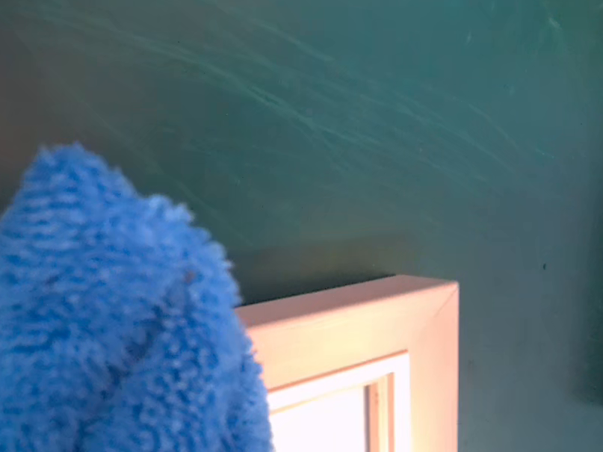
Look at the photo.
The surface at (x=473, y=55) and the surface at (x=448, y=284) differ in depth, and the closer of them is the surface at (x=448, y=284).
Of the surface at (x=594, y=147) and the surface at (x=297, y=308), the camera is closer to the surface at (x=297, y=308).
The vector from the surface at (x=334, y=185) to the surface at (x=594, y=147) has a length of 5 inches.
